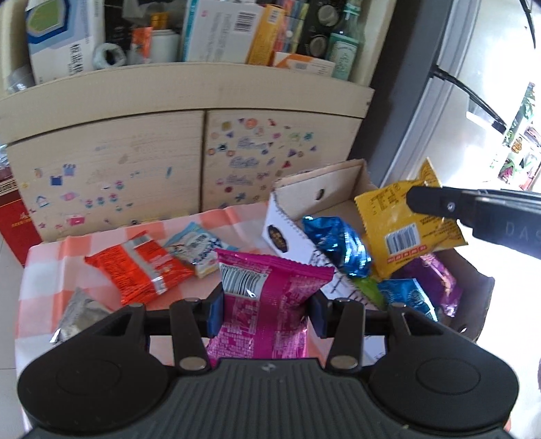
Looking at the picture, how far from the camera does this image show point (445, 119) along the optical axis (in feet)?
1.09

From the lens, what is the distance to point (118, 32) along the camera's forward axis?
221mm

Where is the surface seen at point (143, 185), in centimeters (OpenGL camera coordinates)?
(-16.8, 4.5, -30.9)

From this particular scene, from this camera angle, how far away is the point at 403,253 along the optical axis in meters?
0.17

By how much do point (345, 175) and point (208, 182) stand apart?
0.21 meters

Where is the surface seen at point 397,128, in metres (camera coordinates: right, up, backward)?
(0.241, 0.174, -0.425)

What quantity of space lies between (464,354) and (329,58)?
43.1 cm

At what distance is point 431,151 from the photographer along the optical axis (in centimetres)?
37.6

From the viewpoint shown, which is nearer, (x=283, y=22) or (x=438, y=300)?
(x=438, y=300)

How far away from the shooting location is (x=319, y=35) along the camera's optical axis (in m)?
0.34

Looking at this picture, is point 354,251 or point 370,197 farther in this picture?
point 354,251

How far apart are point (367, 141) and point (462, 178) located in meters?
0.31

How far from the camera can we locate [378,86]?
0.43m

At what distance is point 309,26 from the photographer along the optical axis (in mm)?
326

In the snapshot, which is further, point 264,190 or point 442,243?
point 264,190

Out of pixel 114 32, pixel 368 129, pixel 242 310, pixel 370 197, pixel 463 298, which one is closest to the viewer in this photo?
pixel 242 310

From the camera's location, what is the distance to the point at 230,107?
0.29 metres

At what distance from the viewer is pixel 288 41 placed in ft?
1.07

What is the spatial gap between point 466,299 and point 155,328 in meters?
0.39

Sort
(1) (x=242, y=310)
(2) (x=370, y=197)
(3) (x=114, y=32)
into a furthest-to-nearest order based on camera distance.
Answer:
1. (3) (x=114, y=32)
2. (2) (x=370, y=197)
3. (1) (x=242, y=310)

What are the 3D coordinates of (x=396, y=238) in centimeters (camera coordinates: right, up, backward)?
(9.1, -1.3, -17.0)

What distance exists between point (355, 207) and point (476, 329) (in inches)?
11.06

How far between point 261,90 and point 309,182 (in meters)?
0.14
